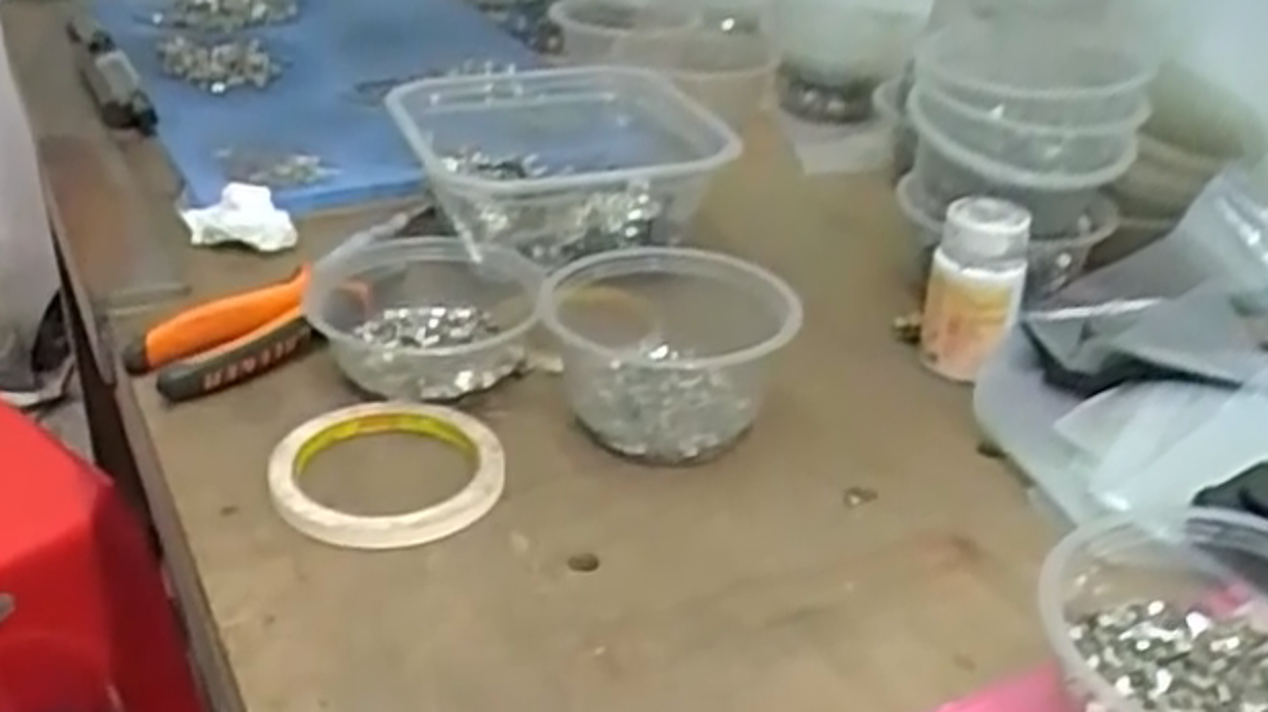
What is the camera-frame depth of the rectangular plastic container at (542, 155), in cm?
77.6
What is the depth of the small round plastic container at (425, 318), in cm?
65.2
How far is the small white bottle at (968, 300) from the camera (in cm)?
65.8
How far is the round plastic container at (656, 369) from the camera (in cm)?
63.1
